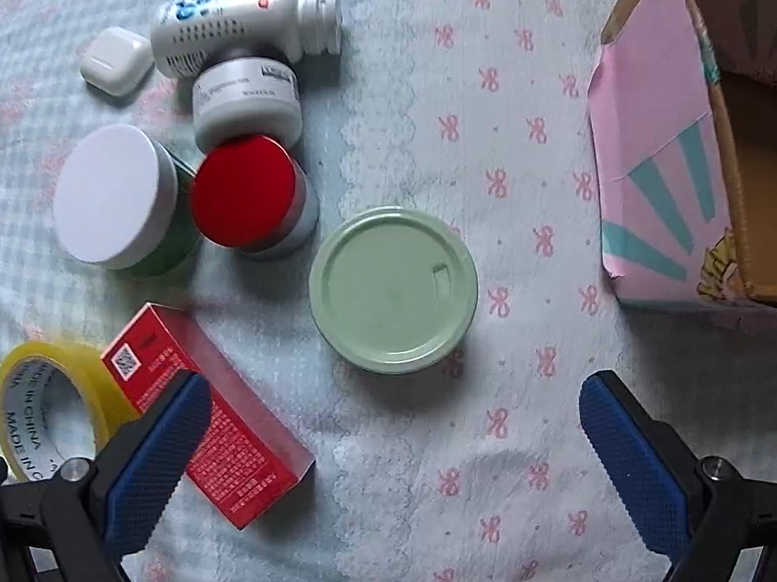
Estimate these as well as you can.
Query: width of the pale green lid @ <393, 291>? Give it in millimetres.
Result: approximately 69 mm
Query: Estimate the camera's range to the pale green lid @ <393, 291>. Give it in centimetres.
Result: approximately 17.7 cm
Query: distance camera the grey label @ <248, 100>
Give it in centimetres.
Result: approximately 17.9 cm
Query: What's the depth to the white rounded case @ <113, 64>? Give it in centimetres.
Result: approximately 21.8 cm
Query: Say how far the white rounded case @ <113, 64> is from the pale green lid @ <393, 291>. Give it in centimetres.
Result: approximately 22.9 cm
